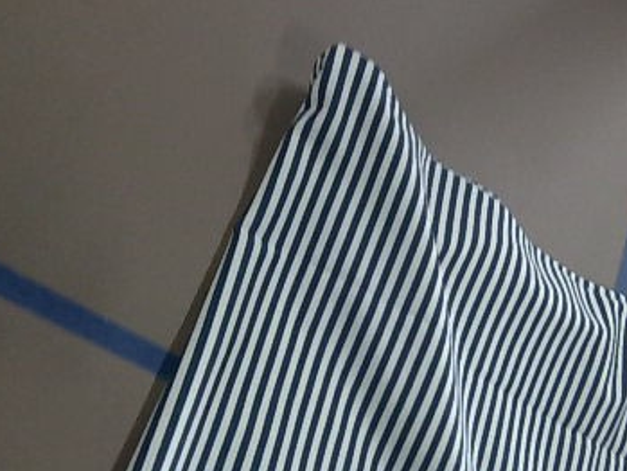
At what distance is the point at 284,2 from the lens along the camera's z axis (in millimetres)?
357

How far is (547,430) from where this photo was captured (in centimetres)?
36.7

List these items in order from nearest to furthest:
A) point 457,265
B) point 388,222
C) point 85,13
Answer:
point 85,13, point 388,222, point 457,265

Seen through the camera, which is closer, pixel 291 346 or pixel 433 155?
pixel 291 346

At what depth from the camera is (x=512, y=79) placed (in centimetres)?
41.4

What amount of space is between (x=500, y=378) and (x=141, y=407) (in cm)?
16.1

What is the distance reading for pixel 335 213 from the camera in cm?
33.4

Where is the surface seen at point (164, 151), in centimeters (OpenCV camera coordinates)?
(-5.4, -3.0, 31.3)

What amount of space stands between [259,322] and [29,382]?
83 mm

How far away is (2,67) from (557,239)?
0.256 metres

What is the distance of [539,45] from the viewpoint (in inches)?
16.94

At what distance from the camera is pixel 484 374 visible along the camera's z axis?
14.04 inches

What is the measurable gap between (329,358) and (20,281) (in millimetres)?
116

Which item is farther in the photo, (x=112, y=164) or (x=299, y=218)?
(x=299, y=218)

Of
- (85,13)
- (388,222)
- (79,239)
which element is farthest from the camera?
(388,222)

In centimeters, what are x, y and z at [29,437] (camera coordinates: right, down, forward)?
(-8.9, 6.4, 26.3)

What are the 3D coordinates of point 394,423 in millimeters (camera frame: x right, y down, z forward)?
(31, 73, 321)

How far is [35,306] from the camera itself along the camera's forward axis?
27.5cm

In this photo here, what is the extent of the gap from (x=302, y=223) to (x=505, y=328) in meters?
0.107

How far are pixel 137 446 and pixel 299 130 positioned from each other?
0.137m

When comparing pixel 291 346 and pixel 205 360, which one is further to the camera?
pixel 291 346

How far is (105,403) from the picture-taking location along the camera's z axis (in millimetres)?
277

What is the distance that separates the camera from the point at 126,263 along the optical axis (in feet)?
0.965
